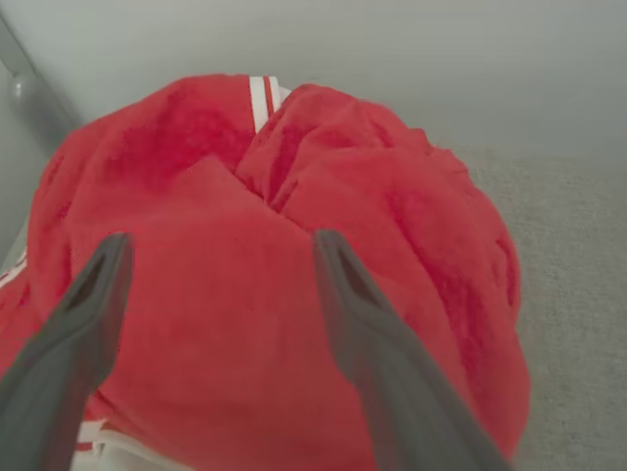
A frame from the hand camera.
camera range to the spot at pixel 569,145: 42.1 cm
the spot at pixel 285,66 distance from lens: 40.3 cm
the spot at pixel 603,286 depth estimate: 25.4 cm
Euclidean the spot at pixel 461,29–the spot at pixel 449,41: 1.3 cm
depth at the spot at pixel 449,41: 35.6 cm
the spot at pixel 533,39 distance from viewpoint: 34.4 cm
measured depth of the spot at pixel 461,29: 34.6 cm
